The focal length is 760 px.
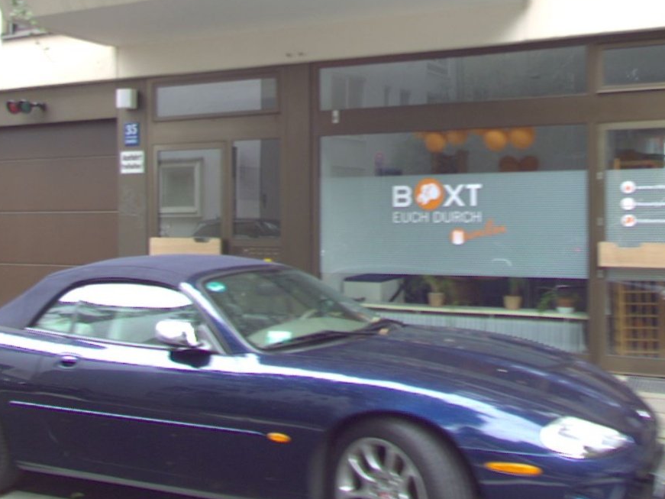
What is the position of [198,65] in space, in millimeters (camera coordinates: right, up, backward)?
(-1392, 1875, -7994)

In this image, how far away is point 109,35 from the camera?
25.9 ft

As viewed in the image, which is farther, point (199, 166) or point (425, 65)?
point (199, 166)

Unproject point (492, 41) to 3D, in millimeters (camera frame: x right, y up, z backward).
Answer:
(1407, 1775, -6509)

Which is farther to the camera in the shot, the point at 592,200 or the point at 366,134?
the point at 366,134

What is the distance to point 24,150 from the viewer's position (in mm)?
9670

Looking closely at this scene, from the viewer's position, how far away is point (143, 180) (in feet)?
28.0

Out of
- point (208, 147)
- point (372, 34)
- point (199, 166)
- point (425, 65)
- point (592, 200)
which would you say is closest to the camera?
point (592, 200)

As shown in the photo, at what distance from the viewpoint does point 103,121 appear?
8.82 metres

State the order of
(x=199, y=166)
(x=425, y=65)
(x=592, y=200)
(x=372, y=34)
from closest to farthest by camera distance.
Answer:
(x=592, y=200)
(x=372, y=34)
(x=425, y=65)
(x=199, y=166)

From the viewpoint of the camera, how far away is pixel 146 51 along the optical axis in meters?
8.27

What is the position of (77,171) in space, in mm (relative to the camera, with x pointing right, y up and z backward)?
(-2996, 909, -9253)

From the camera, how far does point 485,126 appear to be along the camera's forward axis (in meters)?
6.67

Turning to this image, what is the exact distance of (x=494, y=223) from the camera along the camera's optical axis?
263 inches

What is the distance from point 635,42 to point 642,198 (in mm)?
1260

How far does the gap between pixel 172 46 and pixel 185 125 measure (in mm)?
837

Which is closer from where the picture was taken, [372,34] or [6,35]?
[372,34]

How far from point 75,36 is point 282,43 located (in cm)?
214

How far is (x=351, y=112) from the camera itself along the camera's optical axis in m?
8.19

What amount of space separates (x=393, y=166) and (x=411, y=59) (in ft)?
8.26

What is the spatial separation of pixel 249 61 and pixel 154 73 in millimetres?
1198

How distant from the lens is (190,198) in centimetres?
912

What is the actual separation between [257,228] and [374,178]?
348cm
